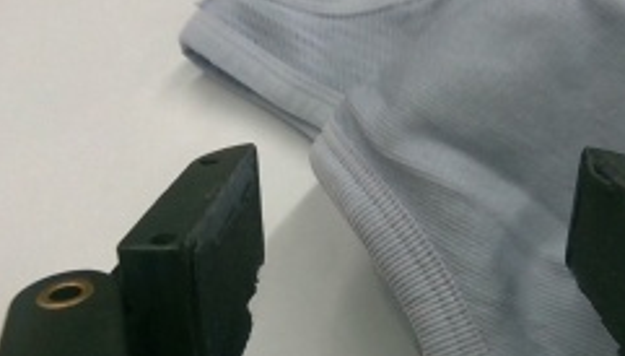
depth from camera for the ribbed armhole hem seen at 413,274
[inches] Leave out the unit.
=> 4.8
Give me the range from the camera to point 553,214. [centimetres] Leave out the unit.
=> 13.1
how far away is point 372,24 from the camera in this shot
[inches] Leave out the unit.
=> 7.7
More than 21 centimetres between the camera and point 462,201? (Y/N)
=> N
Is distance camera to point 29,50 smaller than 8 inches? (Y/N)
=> N
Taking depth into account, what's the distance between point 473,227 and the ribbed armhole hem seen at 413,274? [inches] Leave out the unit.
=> 0.7
